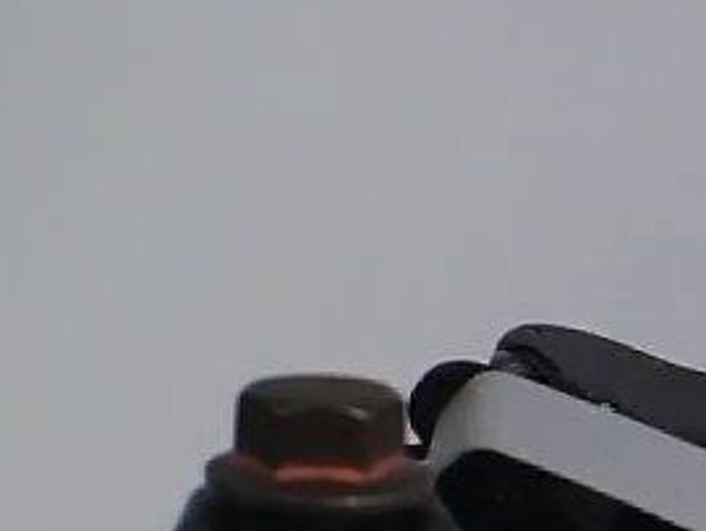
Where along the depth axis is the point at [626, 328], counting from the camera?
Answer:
68.8 centimeters
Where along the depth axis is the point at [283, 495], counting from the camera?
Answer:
10.4 centimeters
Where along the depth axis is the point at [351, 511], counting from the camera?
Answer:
10.3 centimeters
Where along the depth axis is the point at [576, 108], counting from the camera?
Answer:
67.6 centimeters
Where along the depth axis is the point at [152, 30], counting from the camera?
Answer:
70.2 centimeters
